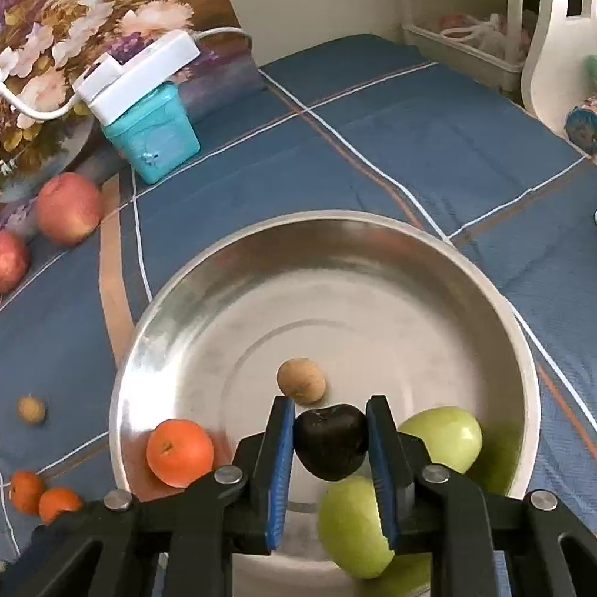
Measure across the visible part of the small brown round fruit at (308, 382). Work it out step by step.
True size ≈ 2.9 cm
Opposite edges: (279, 367), (325, 392)
Size in the image = √((325 − 279)² + (392 − 367)²) = 52 px
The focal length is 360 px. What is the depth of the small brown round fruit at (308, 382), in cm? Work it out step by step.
Depth = focal length × true size / size in the image = 360 × 2.9 / 52 = 20.1 cm
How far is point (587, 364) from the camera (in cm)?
18.3
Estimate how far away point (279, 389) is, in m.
0.218
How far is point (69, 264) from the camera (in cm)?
31.2
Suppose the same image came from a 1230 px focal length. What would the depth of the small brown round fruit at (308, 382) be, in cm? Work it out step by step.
Depth = focal length × true size / size in the image = 1230 × 2.9 / 52 = 68.6 cm
